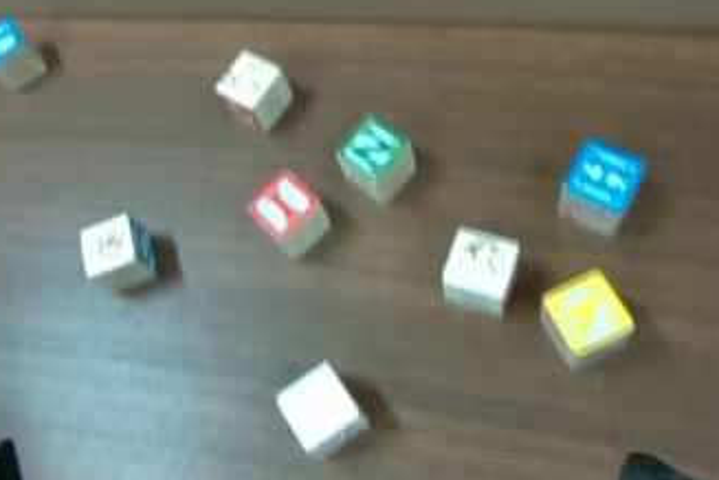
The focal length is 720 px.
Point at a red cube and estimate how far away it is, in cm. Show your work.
Position in the image: (289, 210)
Endpoints: (264, 187), (318, 242)
Size in the image = sqrt((318 - 264)**2 + (242 - 187)**2) = 77 px
Real size ~ 4.3 cm
Distance from the camera = focal length * real size / size in the image = 720 * 4.3 / 77 = 40.2 cm
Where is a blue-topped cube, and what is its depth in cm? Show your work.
Position in the image: (603, 181)
Endpoints: (581, 226), (620, 147)
Size in the image = sqrt((620 - 581)**2 + (226 - 147)**2) = 88 px
Real size ~ 4.4 cm
Distance from the camera = focal length * real size / size in the image = 720 * 4.4 / 88 = 36.0 cm
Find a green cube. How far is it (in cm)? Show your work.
Position in the image: (377, 157)
Endpoints: (351, 136), (406, 183)
Size in the image = sqrt((406 - 351)**2 + (183 - 136)**2) = 72 px
Real size ~ 4.0 cm
Distance from the camera = focal length * real size / size in the image = 720 * 4.0 / 72 = 40.0 cm
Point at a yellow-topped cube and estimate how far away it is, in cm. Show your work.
Position in the image: (585, 315)
Endpoints: (566, 280), (603, 355)
Size in the image = sqrt((603 - 566)**2 + (355 - 280)**2) = 84 px
Real size ~ 3.7 cm
Distance from the camera = focal length * real size / size in the image = 720 * 3.7 / 84 = 31.7 cm
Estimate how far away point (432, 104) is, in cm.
41.9
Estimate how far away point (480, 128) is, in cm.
40.5
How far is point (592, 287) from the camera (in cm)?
32.6
